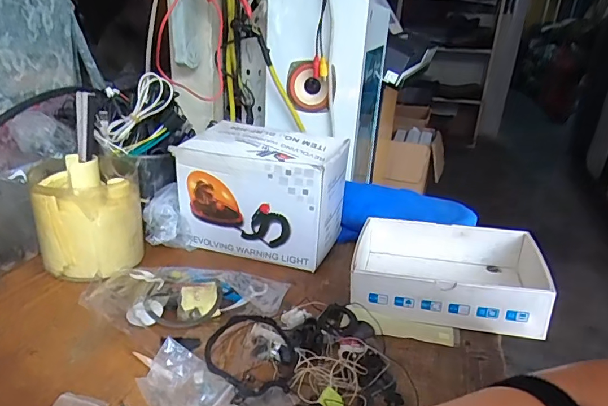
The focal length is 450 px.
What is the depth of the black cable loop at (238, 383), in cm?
41.6
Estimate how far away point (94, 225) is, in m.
0.521
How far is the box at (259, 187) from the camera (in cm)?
63.8
